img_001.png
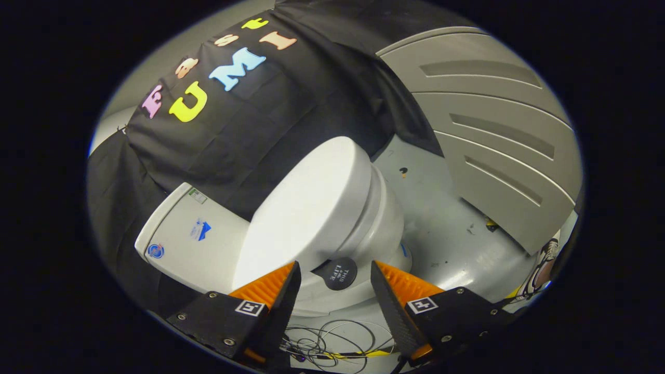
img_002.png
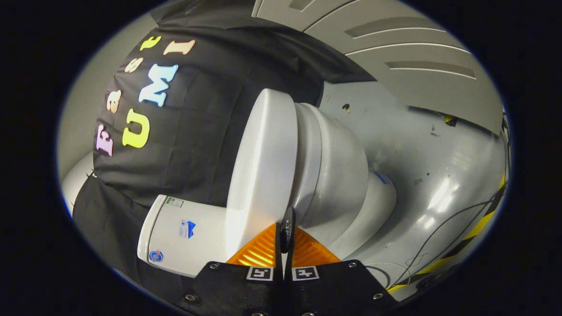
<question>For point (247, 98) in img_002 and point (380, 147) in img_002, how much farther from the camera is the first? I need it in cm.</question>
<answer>roughly 45.3 centimetres</answer>
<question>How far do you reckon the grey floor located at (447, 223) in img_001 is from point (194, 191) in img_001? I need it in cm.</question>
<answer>roughly 80.2 centimetres</answer>
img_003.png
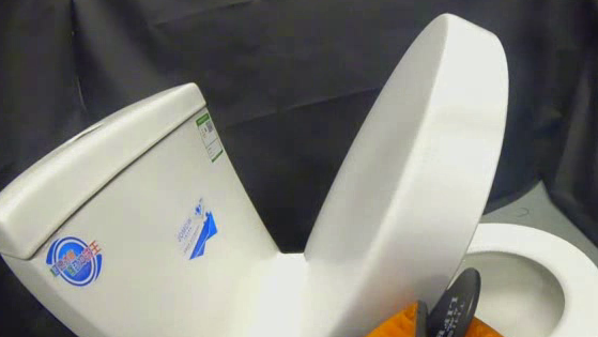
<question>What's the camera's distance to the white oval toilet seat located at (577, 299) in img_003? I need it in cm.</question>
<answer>roughly 28.3 centimetres</answer>
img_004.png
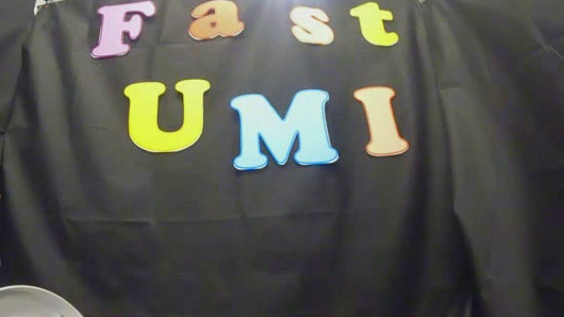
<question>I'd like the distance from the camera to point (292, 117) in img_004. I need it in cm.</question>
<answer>roughly 125.2 centimetres</answer>
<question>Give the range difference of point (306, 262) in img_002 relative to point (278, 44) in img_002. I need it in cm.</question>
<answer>roughly -68.0 centimetres</answer>
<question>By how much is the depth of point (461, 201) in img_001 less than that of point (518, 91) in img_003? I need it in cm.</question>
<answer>48.2 centimetres</answer>
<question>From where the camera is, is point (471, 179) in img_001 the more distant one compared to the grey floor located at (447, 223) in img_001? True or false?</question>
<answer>false</answer>
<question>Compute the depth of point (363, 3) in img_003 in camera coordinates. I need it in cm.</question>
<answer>roughly 90.4 centimetres</answer>
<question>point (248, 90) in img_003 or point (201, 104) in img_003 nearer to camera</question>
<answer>point (201, 104) in img_003</answer>
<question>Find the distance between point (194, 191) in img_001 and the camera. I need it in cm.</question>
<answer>roughly 39.0 centimetres</answer>
